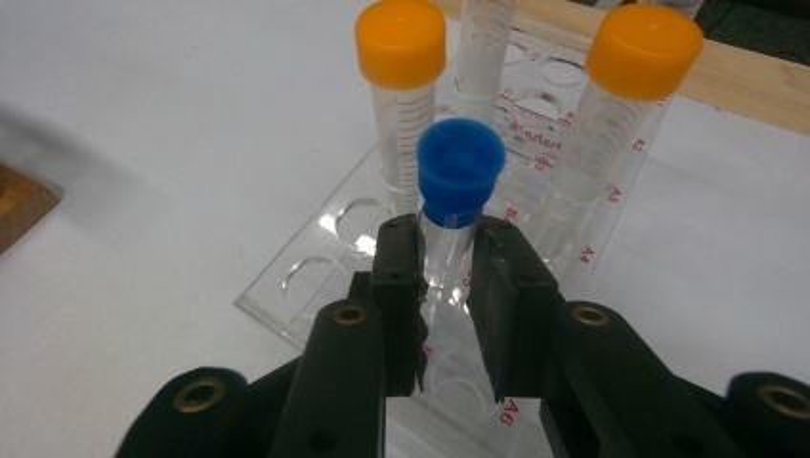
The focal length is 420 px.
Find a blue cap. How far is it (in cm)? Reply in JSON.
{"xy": [459, 149], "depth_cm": 7.4}
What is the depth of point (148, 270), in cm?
20.1
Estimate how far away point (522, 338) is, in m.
0.076
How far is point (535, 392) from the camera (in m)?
0.080
